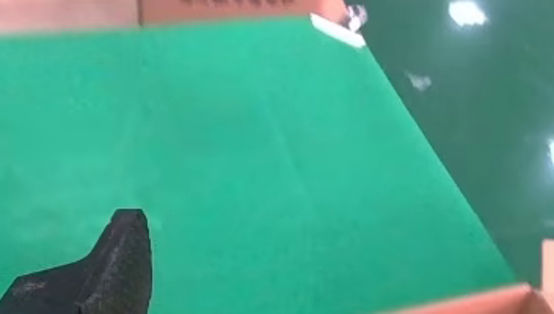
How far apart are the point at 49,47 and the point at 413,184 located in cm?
42.1

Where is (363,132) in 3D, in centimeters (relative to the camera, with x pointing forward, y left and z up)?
(71.5, -9.1, 2.5)

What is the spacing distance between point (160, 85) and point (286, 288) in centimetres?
29.1

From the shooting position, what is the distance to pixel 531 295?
0.517 metres

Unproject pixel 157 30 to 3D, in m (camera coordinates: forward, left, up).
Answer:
(0.817, 0.137, 0.146)

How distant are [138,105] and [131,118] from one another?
2.1 centimetres

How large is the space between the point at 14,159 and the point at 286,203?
249 mm

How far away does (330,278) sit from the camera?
0.565m

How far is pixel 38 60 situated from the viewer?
0.753 meters

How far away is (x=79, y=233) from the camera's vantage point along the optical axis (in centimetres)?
57.9

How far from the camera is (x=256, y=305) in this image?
1.767ft

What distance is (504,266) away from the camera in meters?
0.590

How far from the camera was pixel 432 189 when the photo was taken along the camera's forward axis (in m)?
0.658

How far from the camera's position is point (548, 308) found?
500 millimetres

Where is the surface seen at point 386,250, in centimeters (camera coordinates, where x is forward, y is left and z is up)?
(59.4, -9.7, -8.2)

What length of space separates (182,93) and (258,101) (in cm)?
7.9

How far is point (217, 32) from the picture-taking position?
827mm
